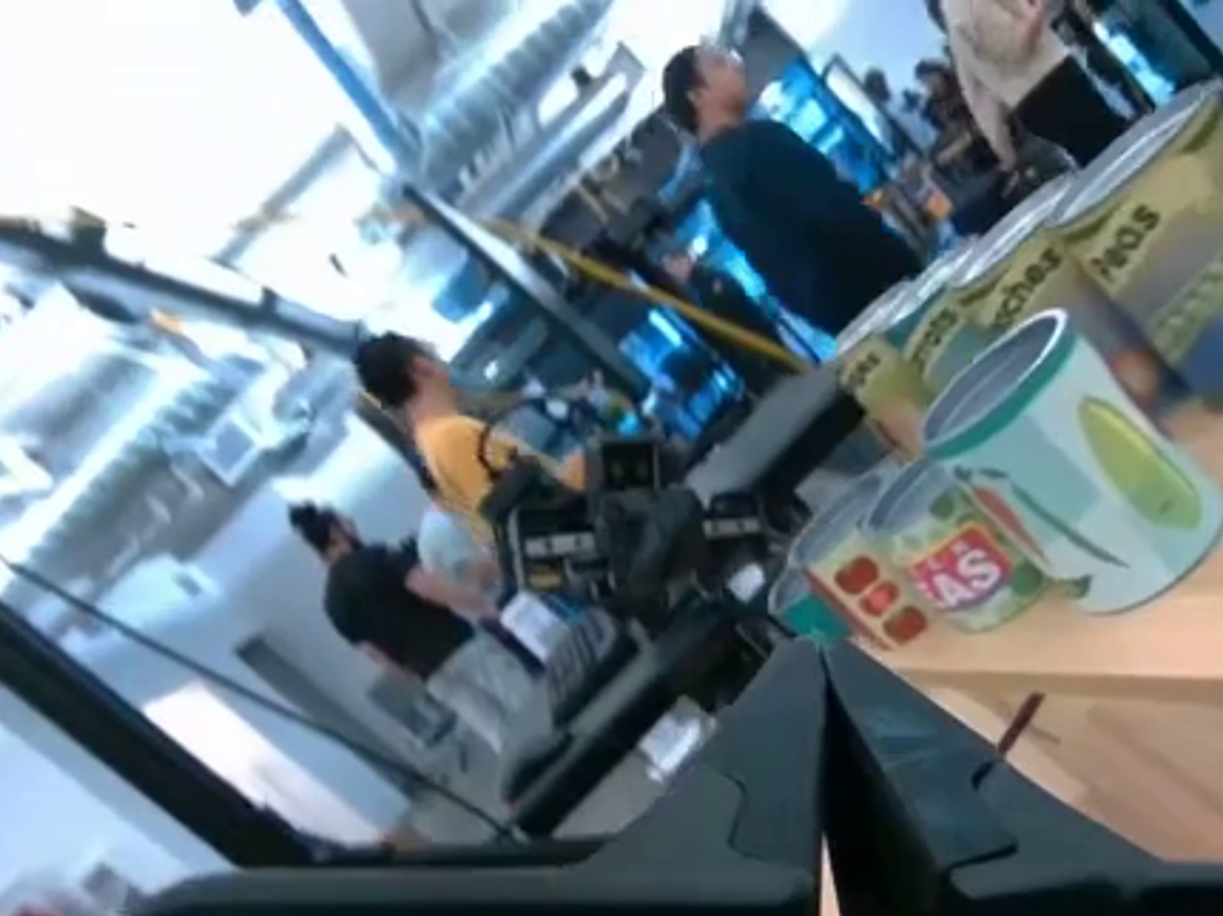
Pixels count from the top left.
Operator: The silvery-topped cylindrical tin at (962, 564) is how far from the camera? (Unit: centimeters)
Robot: 35.3 centimetres.
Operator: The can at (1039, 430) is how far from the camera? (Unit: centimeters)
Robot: 28.1 centimetres.
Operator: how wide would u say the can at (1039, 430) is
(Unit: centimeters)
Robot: 5.5 centimetres.
